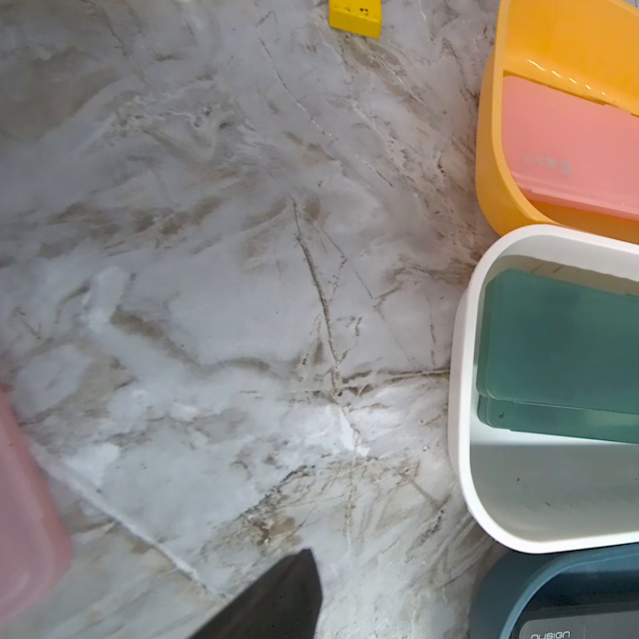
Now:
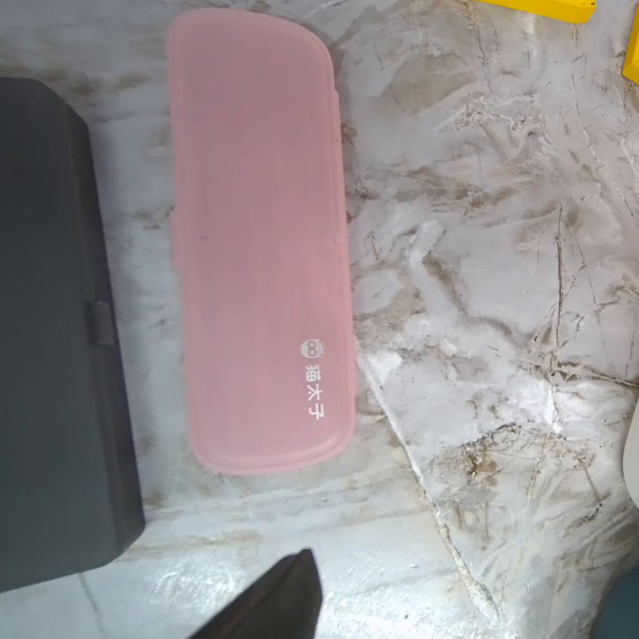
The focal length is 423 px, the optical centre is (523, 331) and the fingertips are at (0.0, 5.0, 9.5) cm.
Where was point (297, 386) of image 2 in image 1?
out of view
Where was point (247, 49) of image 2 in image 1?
out of view
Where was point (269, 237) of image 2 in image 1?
out of view
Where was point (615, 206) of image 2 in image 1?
[366, 182]
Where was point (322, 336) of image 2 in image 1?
out of view
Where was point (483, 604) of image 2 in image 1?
out of view
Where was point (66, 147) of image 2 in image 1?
out of view
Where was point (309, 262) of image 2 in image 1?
out of view
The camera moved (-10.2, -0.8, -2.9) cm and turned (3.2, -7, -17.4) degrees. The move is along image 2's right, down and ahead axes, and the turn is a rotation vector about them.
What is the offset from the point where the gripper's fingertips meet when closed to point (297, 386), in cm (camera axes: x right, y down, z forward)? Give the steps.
Same point in image 1: out of view, so can't triangulate
Depth: about 21.3 cm
Right of the camera: about -11.3 cm
Down from the camera: about 2.6 cm
Offset = (right, down, depth) - fingertips = (-11.3, 2.6, 21.3) - (0.0, 5.0, 9.5) = (-11.3, -2.4, 11.8) cm
Between the fingers? no
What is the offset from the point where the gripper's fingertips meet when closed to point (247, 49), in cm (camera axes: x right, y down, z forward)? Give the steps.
Same point in image 1: out of view, so can't triangulate
Depth: about 21.4 cm
Right of the camera: about -13.9 cm
Down from the camera: about -13.4 cm
Offset = (right, down, depth) - fingertips = (-13.9, -13.4, 21.4) - (0.0, 5.0, 9.5) = (-13.9, -18.4, 11.9) cm
Between the fingers? no
